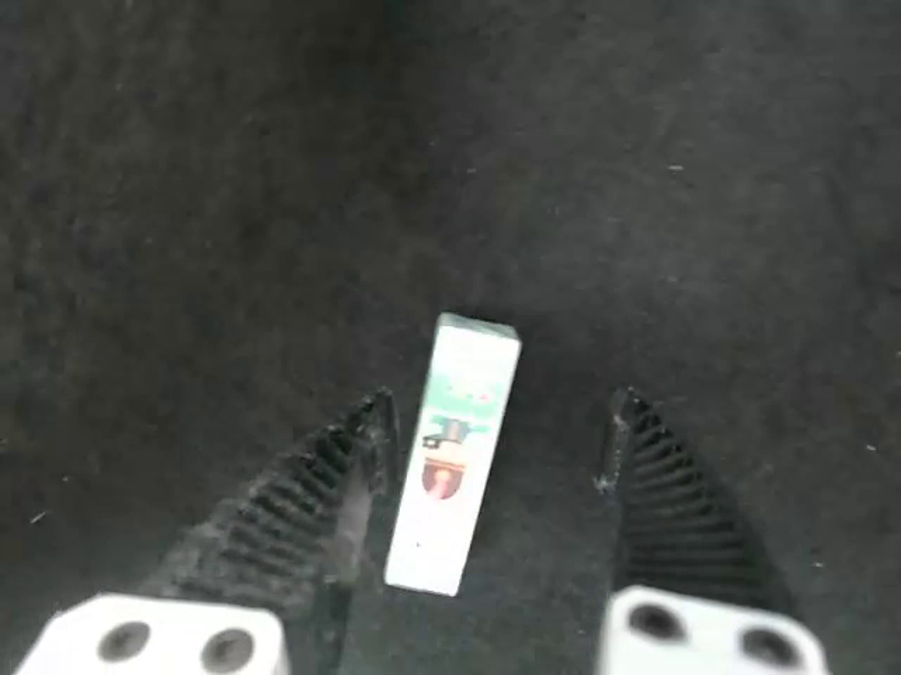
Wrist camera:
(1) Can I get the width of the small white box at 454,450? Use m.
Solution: around 0.018 m
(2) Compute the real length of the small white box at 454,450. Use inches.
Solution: around 2.6 in
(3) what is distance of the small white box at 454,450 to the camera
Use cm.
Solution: around 14.3 cm
